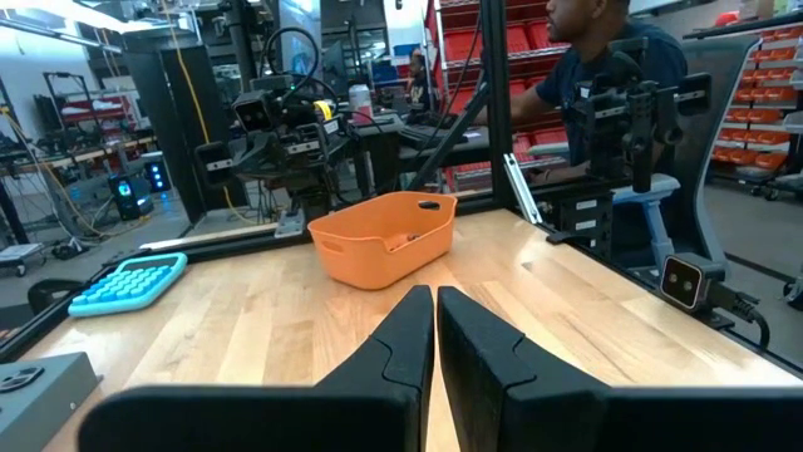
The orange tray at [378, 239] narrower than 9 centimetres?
no

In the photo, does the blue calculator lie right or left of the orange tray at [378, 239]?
left

